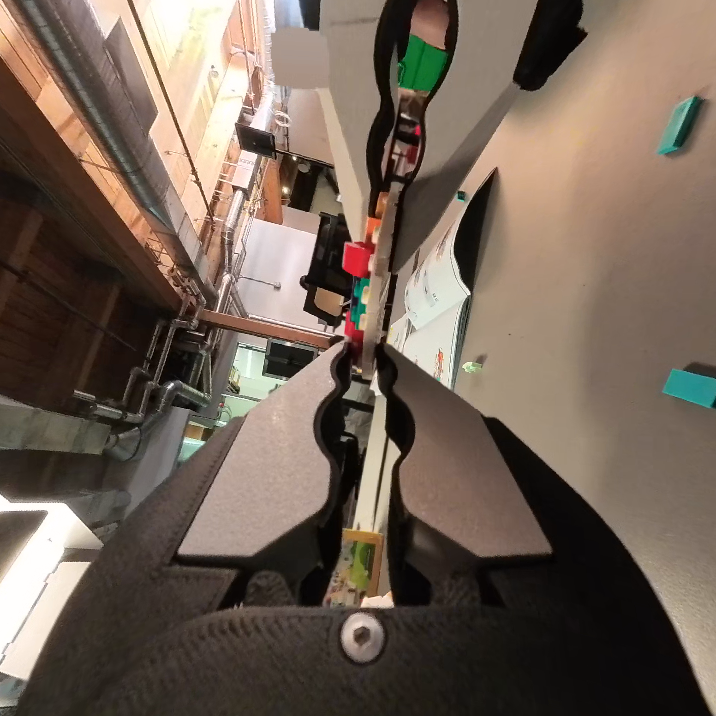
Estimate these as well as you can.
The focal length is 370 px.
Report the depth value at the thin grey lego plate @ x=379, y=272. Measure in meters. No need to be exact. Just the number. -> 0.12
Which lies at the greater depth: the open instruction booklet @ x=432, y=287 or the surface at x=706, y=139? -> open instruction booklet @ x=432, y=287
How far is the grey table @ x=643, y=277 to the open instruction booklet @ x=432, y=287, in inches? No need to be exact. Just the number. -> 10
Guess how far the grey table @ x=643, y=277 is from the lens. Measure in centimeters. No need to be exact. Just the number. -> 14
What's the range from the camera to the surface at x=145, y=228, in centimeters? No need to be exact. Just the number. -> 449
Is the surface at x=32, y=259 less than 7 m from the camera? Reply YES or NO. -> YES
